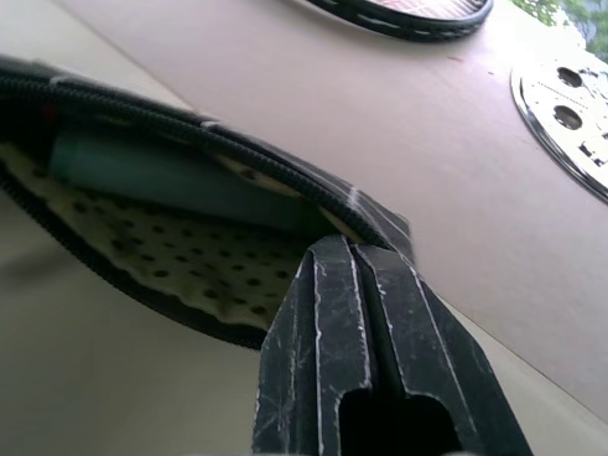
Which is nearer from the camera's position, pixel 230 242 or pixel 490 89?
pixel 230 242

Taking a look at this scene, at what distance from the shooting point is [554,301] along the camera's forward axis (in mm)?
241

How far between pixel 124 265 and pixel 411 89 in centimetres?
22.1

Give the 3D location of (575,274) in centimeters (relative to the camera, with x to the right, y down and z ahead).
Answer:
(14.3, 2.4, 25.6)

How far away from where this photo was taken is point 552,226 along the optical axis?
0.273m

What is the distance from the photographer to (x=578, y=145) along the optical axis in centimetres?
31.1

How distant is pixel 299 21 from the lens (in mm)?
311

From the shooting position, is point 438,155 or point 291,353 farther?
point 438,155

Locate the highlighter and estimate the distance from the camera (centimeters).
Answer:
[170,182], 13.6 centimeters

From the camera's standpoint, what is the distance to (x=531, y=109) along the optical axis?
1.067 feet

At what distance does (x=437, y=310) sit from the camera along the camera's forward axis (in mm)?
70

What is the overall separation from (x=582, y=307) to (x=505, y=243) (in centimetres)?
4.8

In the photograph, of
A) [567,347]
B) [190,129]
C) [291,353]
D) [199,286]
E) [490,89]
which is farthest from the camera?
[490,89]

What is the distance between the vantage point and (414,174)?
0.263 metres

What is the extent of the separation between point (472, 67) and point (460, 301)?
7.89 inches

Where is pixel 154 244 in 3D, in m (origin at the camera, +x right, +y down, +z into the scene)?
(-0.047, 0.005, 0.156)

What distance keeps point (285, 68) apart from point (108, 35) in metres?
0.096

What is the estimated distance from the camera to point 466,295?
228mm
